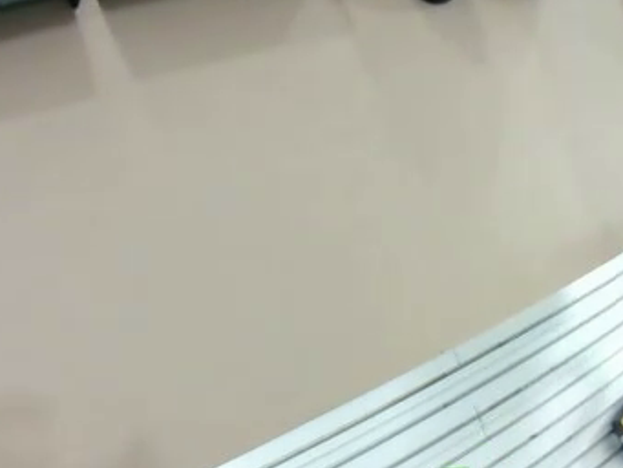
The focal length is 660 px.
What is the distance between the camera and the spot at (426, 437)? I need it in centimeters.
69.2
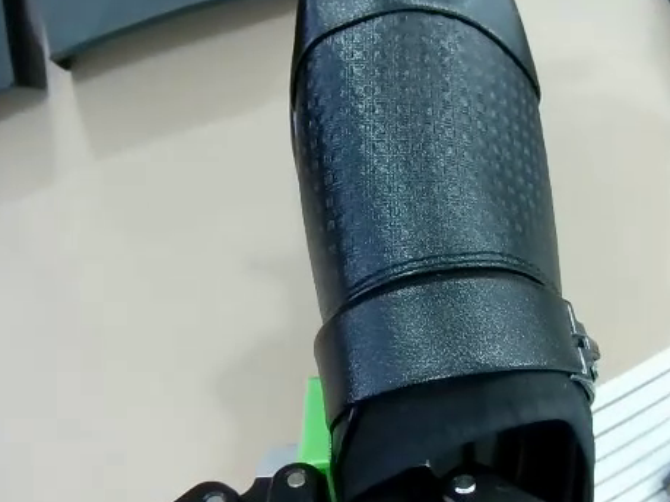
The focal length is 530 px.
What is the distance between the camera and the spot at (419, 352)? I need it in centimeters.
10.1
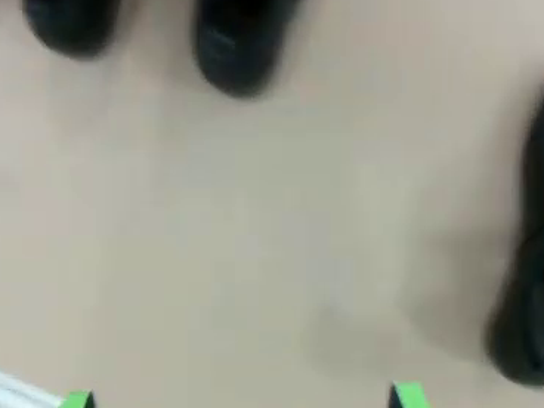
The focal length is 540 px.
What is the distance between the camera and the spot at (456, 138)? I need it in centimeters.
44.4
